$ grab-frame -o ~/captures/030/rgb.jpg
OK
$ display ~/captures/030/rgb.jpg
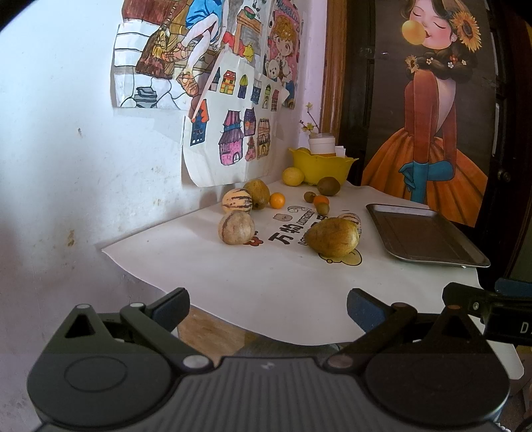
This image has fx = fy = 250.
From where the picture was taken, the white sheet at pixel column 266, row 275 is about 27 cm away.
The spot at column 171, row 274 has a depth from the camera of 25 cm.
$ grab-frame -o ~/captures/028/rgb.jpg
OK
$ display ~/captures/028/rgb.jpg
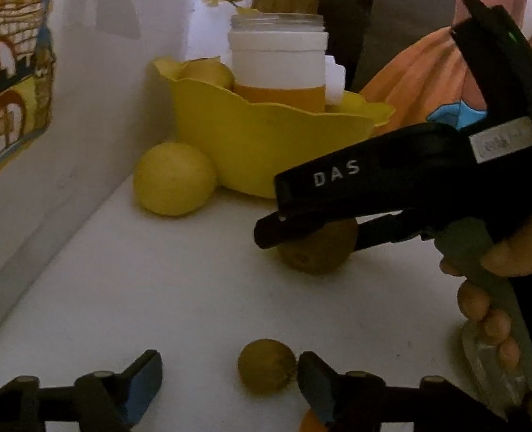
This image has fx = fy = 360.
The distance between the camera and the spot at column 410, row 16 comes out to 52 cm.
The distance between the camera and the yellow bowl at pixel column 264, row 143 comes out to 25 cm.
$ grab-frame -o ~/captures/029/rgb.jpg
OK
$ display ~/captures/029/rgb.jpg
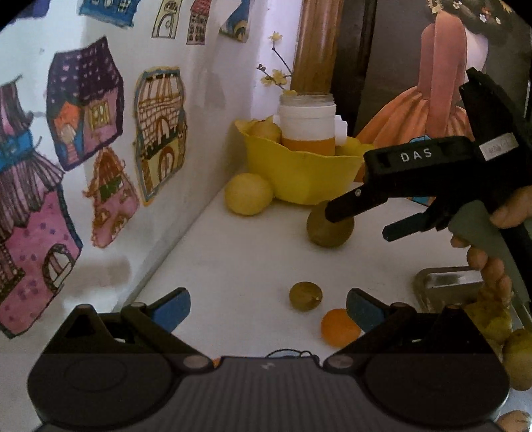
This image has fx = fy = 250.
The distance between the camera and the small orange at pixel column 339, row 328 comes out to 17 cm.
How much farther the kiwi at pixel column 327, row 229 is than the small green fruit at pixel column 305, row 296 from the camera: 7 cm.
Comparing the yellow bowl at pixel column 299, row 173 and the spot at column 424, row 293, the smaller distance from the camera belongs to the spot at column 424, row 293.
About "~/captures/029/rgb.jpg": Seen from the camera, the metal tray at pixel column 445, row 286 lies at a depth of 25 cm.
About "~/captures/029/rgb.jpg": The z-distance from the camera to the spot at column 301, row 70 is 38 cm.
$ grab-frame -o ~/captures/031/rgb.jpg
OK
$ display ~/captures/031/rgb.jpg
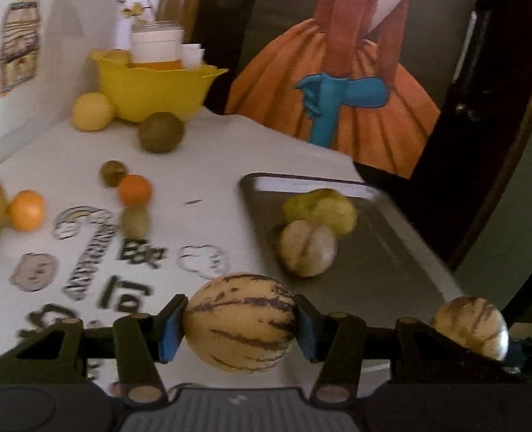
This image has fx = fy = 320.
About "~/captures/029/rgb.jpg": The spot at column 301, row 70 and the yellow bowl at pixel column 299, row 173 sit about 24 cm from each other.
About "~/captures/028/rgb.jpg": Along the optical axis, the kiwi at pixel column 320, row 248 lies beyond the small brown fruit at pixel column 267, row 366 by 8 cm.
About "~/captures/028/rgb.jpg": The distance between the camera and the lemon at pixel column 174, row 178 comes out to 24 cm.
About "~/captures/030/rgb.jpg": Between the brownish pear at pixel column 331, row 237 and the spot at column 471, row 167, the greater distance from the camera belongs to the spot at column 471, row 167.
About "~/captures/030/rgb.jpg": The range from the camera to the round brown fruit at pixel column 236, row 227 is 31 cm.
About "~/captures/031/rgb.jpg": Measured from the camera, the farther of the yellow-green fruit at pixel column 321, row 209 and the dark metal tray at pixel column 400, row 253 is the dark metal tray.
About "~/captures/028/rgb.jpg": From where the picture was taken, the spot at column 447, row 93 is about 58 cm away.
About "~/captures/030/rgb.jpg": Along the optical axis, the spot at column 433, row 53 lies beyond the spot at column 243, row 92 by 22 cm.
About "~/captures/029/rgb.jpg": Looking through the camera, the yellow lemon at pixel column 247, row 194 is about 30 cm away.
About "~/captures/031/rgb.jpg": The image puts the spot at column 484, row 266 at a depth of 71 cm.
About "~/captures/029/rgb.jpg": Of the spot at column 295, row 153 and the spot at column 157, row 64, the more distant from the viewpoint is the spot at column 295, row 153.
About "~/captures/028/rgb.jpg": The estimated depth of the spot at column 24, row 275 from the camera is 16 cm.
